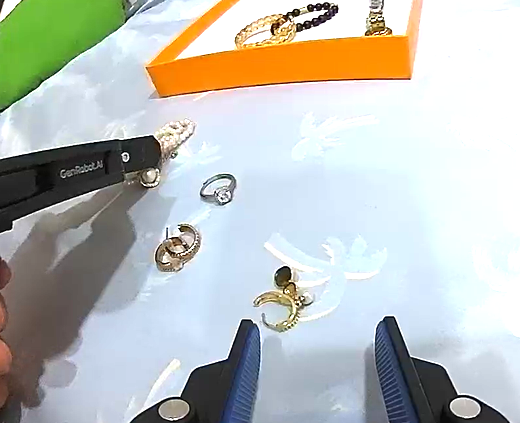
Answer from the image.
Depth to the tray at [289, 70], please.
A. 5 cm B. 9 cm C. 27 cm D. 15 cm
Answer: C. 27 cm
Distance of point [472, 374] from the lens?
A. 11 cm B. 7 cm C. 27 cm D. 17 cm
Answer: A. 11 cm
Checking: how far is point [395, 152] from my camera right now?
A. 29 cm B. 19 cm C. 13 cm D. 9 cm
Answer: B. 19 cm
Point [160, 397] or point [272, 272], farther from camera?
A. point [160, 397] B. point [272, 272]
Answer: B. point [272, 272]
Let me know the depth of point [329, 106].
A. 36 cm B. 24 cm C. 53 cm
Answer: B. 24 cm
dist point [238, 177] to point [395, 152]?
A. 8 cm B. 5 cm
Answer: A. 8 cm
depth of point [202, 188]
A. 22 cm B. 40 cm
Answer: A. 22 cm
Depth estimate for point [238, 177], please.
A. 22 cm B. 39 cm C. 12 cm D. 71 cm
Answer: A. 22 cm
